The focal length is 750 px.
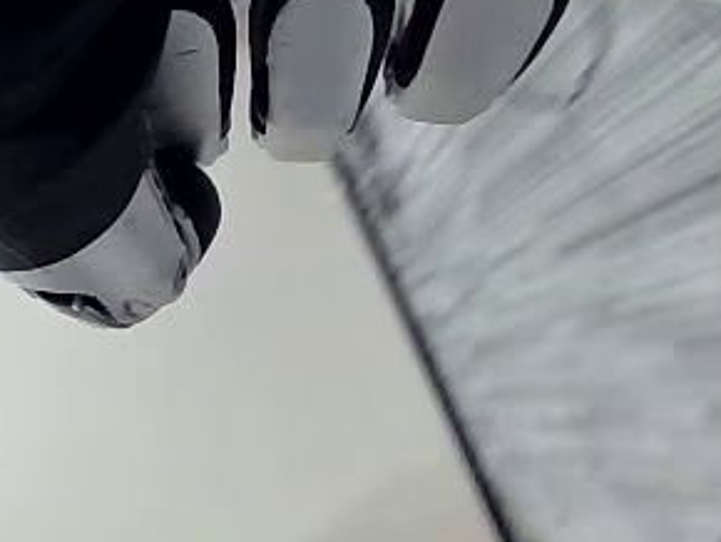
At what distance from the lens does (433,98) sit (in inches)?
5.05

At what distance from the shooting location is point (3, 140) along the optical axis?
0.231 ft

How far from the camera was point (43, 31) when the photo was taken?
0.062m

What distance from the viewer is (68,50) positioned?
6.7 centimetres

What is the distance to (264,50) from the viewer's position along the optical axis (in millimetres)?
109

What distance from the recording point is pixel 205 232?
129 mm

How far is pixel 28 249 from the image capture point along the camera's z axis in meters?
0.088
